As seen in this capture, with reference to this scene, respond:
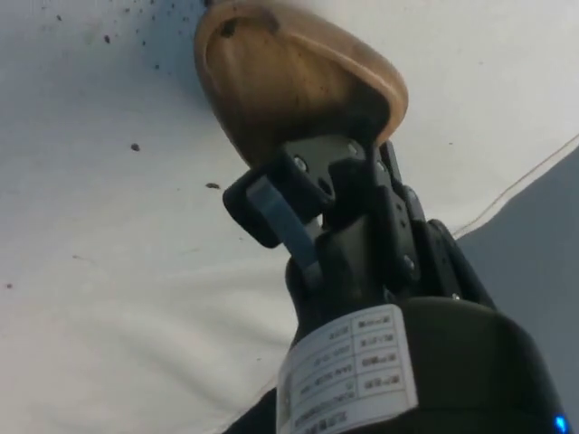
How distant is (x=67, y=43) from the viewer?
0.229 m

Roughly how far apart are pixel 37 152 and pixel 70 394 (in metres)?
0.311

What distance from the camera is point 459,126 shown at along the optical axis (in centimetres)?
39.6

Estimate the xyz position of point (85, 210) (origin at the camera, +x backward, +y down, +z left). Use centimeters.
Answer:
(-31.5, -0.9, 11.7)

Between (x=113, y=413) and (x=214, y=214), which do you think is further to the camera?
(x=113, y=413)

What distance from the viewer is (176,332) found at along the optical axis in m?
0.490

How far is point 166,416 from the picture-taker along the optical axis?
66.0cm

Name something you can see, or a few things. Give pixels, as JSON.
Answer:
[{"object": "brown bowl", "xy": [298, 86]}]

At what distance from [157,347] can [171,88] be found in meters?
0.297

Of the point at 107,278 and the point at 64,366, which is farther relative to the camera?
the point at 64,366

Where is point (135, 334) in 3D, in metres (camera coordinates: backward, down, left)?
(-0.462, 0.091, 0.130)

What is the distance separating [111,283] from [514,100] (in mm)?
314

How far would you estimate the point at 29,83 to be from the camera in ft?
0.776

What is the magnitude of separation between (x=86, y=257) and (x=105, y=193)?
0.061 meters

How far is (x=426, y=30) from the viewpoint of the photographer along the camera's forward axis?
30.7cm

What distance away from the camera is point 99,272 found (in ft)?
1.216

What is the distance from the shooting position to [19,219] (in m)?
0.301
